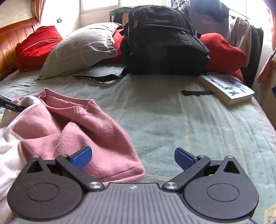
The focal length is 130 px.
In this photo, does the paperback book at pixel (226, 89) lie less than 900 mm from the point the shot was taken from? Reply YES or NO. YES
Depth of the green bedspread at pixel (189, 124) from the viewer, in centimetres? 27.8 cm
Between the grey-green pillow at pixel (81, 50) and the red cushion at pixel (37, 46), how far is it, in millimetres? 636 mm
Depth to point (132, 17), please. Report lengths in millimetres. 414 mm
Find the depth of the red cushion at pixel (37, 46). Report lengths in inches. 27.1 in
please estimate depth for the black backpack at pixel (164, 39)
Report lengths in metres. 0.360 m
